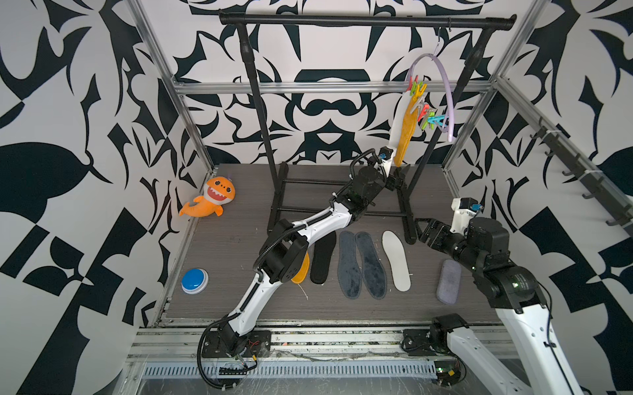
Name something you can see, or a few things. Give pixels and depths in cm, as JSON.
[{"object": "orange-edged insole", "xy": [393, 246], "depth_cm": 96.0}, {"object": "blue round button", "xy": [195, 279], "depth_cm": 86.3}, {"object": "grey fabric case", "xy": [449, 284], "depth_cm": 83.7}, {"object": "orange shark plush toy", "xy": [217, 191], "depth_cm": 102.5}]
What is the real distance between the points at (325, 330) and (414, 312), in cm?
29.6
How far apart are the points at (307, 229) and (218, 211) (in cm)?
59.4
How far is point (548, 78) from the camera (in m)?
0.733
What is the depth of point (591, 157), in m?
0.619
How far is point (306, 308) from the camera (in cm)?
82.9
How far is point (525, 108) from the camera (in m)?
0.781
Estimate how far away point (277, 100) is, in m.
1.007
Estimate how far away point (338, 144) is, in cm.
117.9
